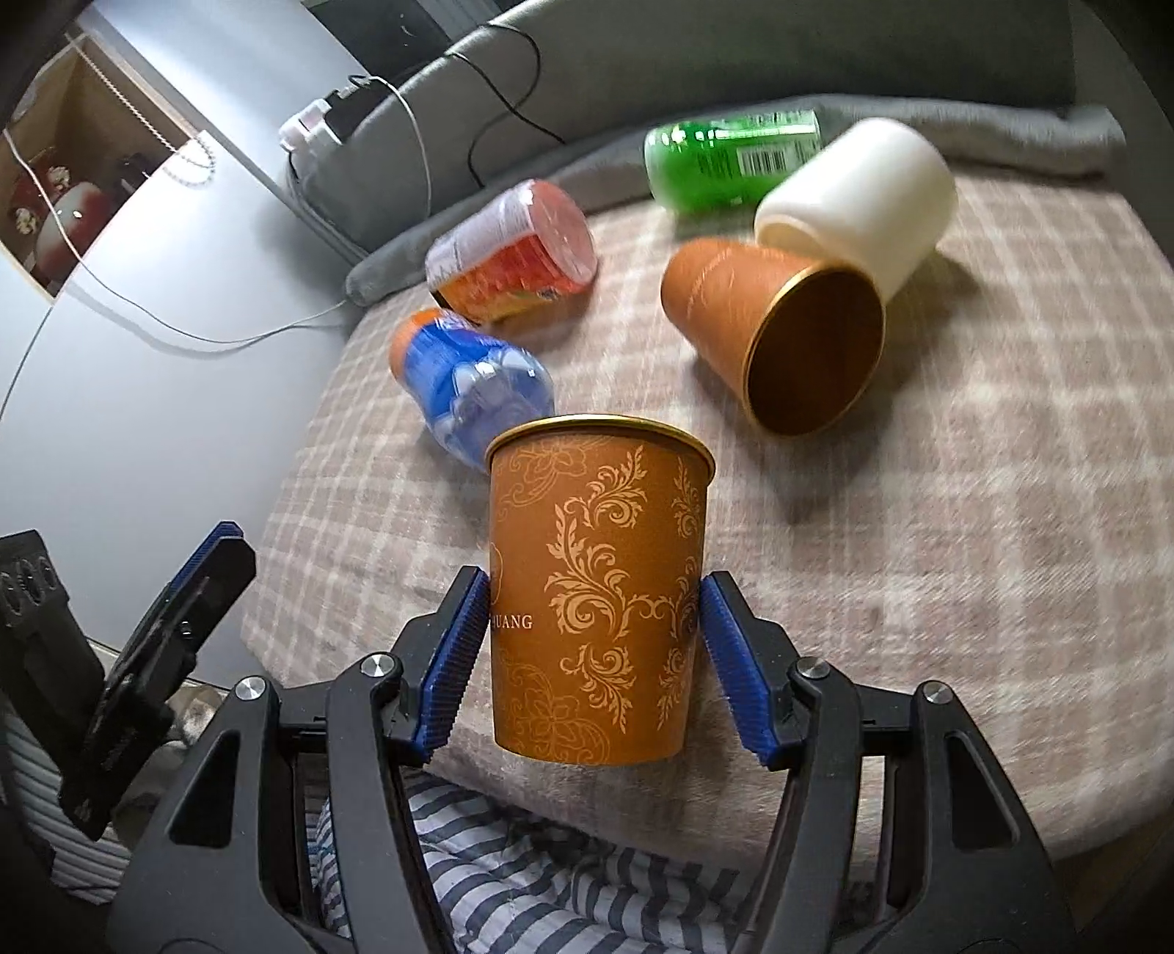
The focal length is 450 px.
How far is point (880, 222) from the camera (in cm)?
13.3
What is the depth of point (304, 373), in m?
0.52
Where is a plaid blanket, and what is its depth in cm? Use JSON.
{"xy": [952, 514], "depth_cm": 12.6}
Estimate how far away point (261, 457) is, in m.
0.47
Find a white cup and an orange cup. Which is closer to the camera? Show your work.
White cup: at (865, 199), depth ≈ 13.3 cm
Orange cup: at (599, 607), depth ≈ 9.9 cm
Comparison: 9.9 < 13.3
Closer: orange cup
